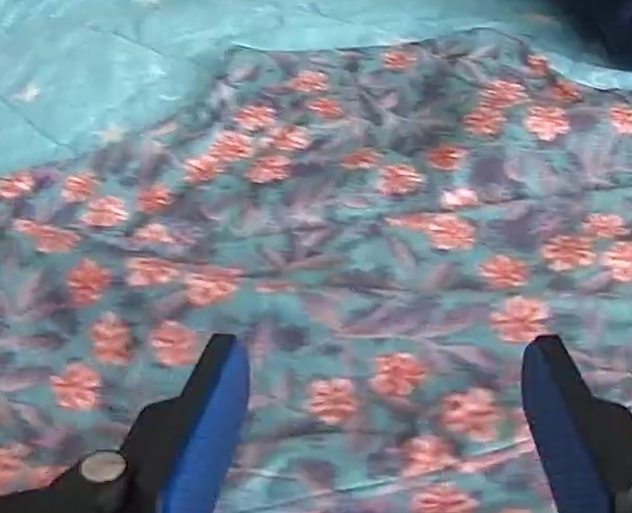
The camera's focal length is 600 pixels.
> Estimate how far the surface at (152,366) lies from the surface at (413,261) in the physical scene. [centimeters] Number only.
10.6
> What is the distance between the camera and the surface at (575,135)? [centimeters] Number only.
26.2
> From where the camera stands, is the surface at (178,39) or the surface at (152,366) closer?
surface at (152,366)
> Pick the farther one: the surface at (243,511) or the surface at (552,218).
surface at (552,218)
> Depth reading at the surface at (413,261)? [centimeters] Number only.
23.1
